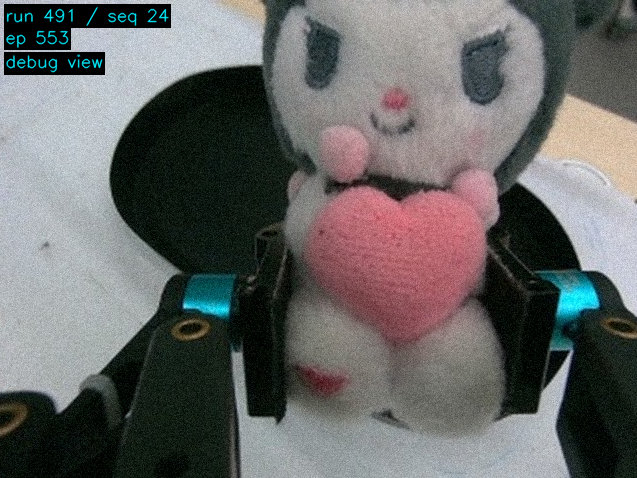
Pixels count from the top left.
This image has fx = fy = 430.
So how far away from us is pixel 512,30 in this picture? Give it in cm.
6.8
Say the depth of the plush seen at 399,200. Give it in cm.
7.9
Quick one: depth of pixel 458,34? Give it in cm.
6.8
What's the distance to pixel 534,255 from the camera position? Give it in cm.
25.2
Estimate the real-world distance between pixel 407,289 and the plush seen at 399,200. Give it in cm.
1.7
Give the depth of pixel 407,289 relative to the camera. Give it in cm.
7.2
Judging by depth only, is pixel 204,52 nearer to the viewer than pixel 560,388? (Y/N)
N.
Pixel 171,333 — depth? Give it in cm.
6.8
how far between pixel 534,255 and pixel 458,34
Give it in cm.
21.7
